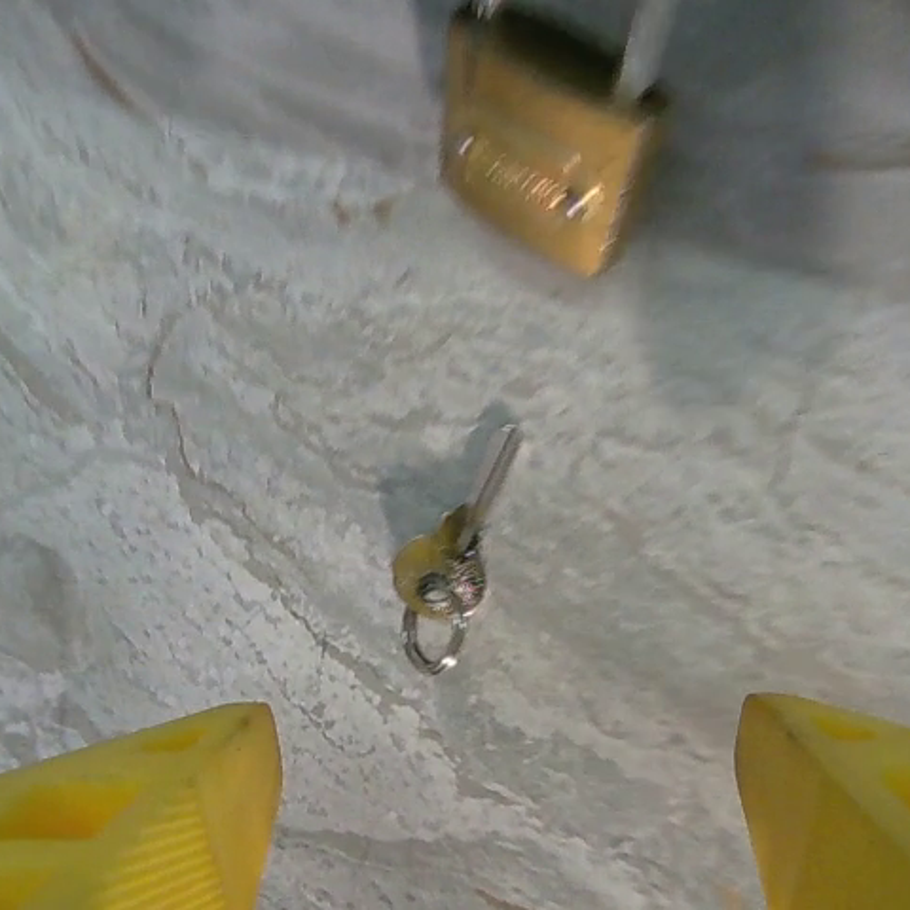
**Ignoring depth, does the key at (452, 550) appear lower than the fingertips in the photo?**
no

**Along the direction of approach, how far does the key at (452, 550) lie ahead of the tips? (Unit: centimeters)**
3.4

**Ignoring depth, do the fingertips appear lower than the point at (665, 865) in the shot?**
no

